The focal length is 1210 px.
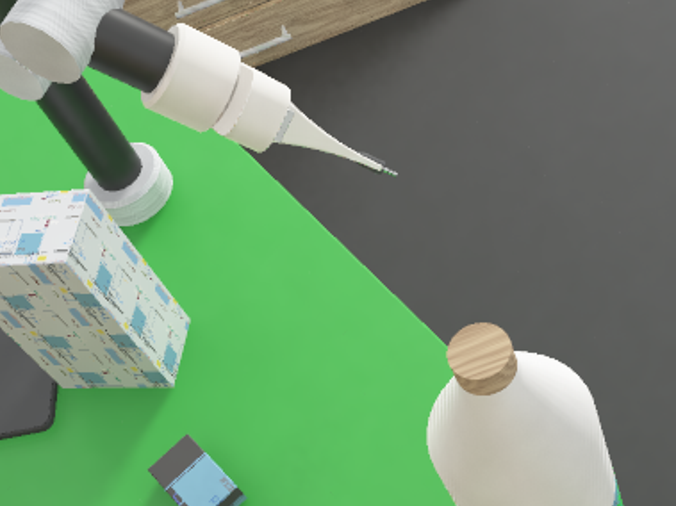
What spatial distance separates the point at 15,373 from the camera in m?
1.033

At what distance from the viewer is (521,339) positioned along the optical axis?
174.4 cm

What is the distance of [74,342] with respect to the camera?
3.094 feet

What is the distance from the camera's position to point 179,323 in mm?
998

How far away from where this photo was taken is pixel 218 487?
89.1 cm

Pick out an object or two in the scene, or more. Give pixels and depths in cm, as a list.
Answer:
- box [68, 289]: 87.3 cm

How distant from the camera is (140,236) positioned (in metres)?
1.091

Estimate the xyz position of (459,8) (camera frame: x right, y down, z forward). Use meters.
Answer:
(0.217, -0.435, 2.171)

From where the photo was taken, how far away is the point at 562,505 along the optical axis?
597mm

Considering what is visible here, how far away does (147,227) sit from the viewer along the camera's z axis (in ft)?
3.590
